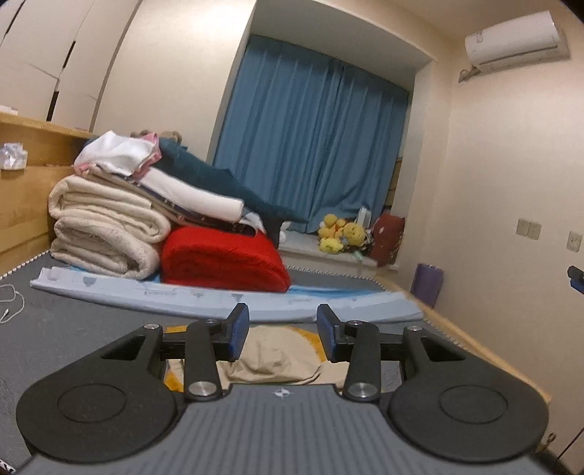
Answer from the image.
Say the depth of the red blanket seen at 222,263. -> Somewhere near 1.12m.
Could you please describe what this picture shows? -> The picture shows a bedroom with a bed, folded bedding piled towards the back, a curtained window and an air conditioner high on the wall, with two black gripper fingers in the foreground.
Length of the straight line joining the point seen at 73,329 and the red blanket seen at 222,263? -> That's roughly 0.67m.
Give me the depth of the point seen at 219,298. -> About 1.06m from the camera.
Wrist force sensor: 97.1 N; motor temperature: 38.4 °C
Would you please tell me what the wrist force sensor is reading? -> The wrist force sensor is reading 97.1 N.
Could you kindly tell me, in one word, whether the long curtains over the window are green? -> Blue
